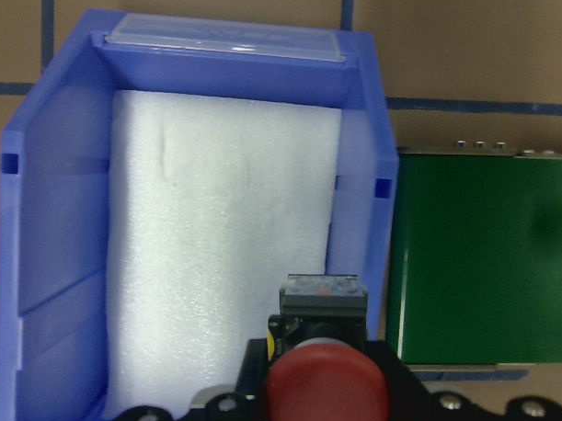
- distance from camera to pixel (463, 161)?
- Around 29.0 cm.
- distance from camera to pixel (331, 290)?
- Around 17.5 cm.
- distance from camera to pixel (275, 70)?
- Around 29.1 cm.
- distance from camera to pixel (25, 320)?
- Around 22.6 cm.
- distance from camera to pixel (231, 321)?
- Around 33.2 cm.
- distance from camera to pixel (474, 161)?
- Around 29.1 cm.
